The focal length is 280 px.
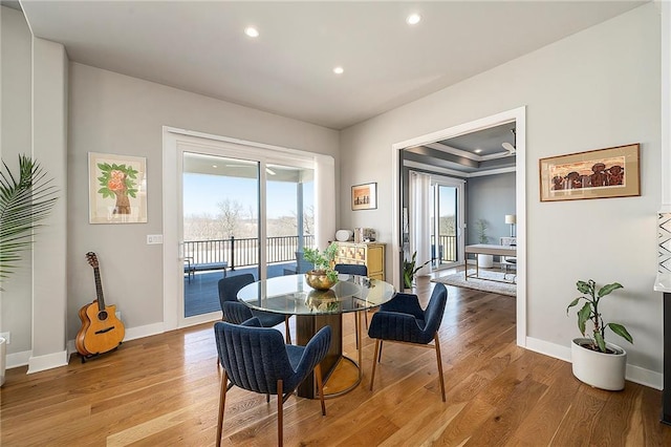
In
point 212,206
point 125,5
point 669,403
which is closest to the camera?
point 669,403

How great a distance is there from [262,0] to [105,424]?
316 centimetres

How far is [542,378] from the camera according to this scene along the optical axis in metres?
2.38

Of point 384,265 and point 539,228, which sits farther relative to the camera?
point 384,265

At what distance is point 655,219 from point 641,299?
0.65m

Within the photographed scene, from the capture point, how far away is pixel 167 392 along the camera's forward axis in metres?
2.21

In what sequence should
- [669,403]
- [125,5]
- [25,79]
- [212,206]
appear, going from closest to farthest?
[669,403] < [125,5] < [25,79] < [212,206]

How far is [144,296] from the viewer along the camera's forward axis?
333cm

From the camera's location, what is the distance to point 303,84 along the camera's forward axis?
3.47 meters

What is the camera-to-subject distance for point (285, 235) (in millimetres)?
4652

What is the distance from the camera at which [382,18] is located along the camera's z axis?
2.35 meters

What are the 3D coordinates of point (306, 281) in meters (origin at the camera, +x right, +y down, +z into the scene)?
(-0.28, 0.56, 2.73)

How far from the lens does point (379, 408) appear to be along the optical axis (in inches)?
78.8

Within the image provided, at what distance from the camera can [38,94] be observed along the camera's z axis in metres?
2.59

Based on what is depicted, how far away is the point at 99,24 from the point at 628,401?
16.8 ft

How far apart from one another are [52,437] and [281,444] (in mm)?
1484

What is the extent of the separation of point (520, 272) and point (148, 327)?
13.8 ft

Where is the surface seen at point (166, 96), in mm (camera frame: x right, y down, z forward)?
(-2085, -1568, 3492)

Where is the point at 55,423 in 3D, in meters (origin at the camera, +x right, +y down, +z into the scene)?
(-1.86, 1.32, 1.88)

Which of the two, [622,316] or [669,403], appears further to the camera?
[622,316]

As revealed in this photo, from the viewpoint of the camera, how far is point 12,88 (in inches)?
104

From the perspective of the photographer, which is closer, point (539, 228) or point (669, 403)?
point (669, 403)

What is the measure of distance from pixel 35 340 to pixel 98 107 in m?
2.38
